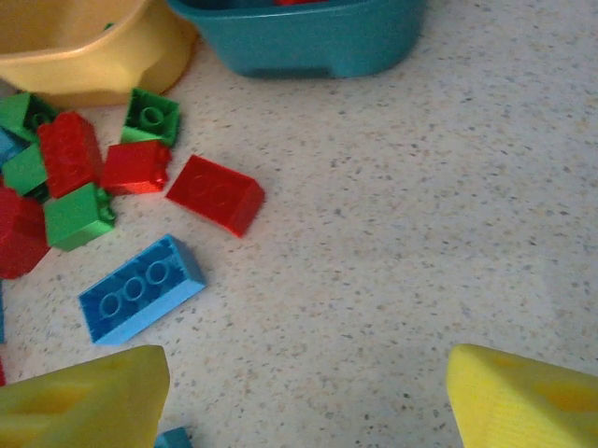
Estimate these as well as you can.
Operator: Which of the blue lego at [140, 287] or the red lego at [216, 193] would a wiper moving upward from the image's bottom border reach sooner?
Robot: the blue lego
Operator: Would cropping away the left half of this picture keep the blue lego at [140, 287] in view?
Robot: no
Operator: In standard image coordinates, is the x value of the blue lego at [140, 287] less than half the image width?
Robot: yes
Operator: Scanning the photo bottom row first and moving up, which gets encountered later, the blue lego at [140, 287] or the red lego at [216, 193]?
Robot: the red lego
